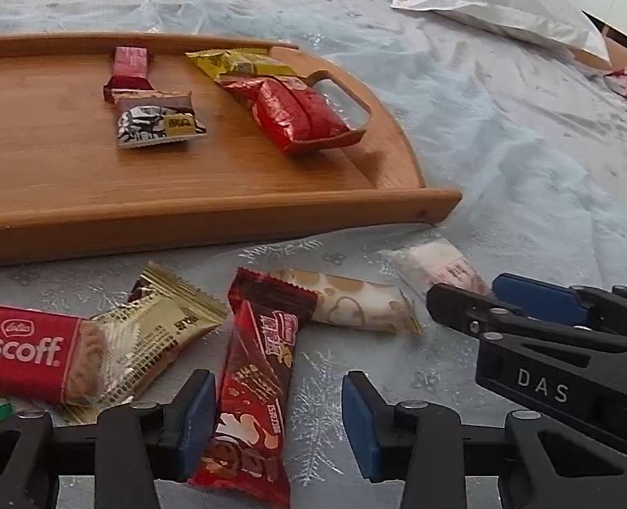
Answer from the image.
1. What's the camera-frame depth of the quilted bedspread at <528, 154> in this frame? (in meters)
0.459 meters
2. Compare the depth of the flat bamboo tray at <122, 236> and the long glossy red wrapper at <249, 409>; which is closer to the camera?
the long glossy red wrapper
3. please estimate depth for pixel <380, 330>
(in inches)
8.7 inches
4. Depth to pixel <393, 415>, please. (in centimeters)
10.6 centimeters
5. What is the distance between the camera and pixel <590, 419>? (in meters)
0.131 meters
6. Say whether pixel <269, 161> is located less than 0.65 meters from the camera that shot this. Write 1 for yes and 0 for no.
1
